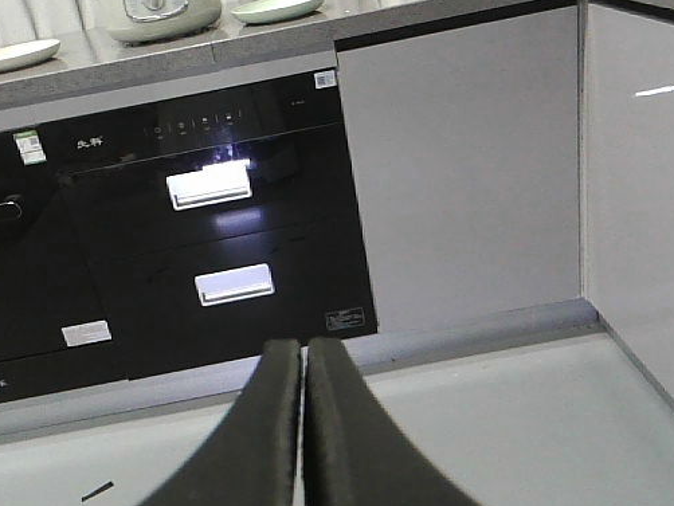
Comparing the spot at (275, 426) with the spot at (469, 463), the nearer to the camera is the spot at (275, 426).
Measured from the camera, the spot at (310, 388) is ten centimetres away.
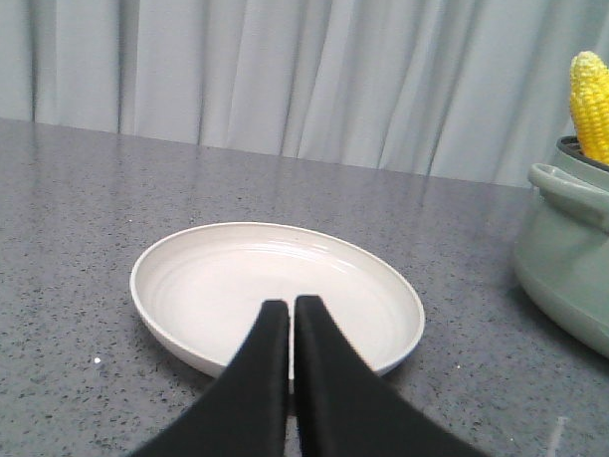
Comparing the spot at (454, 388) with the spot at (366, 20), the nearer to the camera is the spot at (454, 388).
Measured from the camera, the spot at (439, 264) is forty-nine centimetres away.
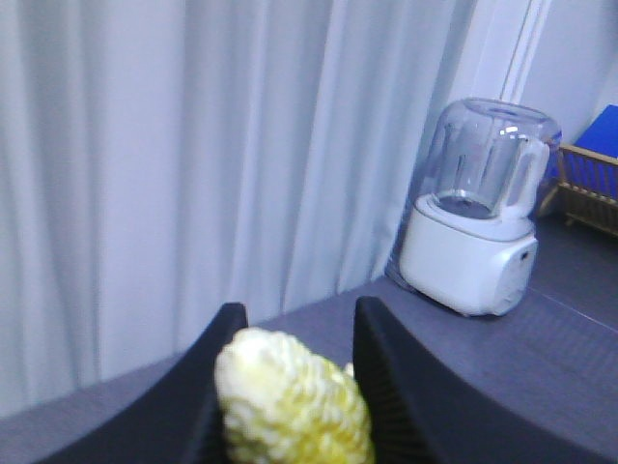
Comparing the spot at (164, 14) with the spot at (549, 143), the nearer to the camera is the spot at (164, 14).
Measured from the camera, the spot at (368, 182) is eighty-five centimetres away.
